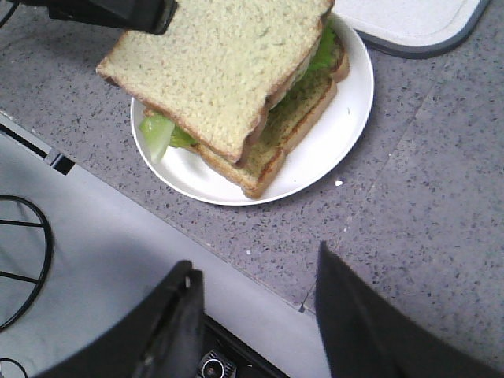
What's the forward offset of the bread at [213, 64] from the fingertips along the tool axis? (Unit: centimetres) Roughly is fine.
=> 15 centimetres
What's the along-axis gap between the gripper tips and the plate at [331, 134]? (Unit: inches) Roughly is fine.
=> 7 inches
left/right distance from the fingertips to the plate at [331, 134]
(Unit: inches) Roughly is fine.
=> Right by 2 inches
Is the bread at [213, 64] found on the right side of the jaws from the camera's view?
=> No
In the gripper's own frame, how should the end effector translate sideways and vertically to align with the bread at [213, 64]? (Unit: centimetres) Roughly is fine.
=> Left by 3 centimetres, then up by 5 centimetres
